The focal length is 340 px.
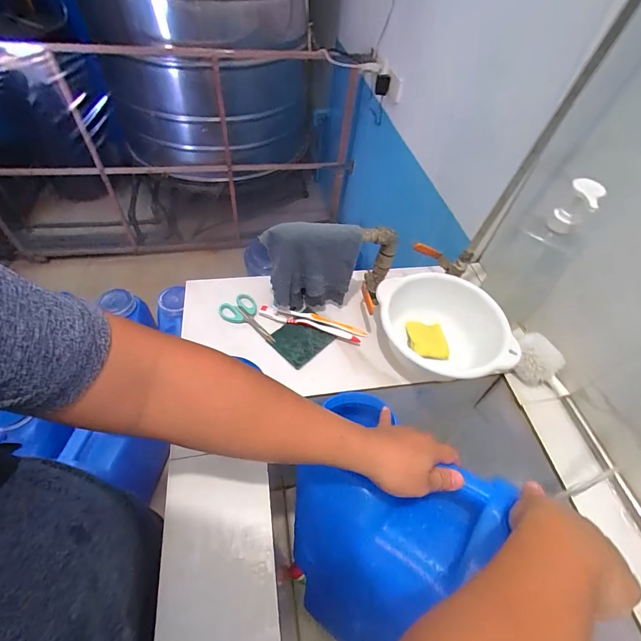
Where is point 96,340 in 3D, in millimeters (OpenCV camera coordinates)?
(-166, 15, 251)

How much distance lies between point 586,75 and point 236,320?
56.4 cm

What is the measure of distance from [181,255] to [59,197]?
0.683 meters

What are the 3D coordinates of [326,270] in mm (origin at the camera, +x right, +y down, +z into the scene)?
(10, -83, 560)

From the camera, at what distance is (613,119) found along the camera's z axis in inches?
18.45

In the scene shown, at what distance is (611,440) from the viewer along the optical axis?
1.612 ft

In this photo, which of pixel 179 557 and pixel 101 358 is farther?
pixel 179 557

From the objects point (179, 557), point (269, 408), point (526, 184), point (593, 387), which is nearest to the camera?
point (269, 408)

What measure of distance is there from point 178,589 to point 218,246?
1752mm

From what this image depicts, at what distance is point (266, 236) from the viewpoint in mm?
503

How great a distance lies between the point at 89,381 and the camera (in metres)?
0.246

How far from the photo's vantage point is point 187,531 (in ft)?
1.377

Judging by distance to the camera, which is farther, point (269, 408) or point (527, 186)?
point (527, 186)

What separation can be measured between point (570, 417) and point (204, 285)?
679 mm

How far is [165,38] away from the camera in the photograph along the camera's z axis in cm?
135.9

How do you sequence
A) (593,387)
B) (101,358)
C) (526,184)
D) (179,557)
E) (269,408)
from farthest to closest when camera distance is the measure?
(526,184) → (593,387) → (179,557) → (269,408) → (101,358)

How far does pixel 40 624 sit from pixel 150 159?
1.949 m

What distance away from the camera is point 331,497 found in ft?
1.482

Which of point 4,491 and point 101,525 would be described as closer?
point 4,491

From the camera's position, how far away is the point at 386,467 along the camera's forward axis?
0.350m

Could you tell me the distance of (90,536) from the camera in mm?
313

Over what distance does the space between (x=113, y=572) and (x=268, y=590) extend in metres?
0.182

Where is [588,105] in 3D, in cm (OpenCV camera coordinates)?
(36.6, -29.3, 46.4)
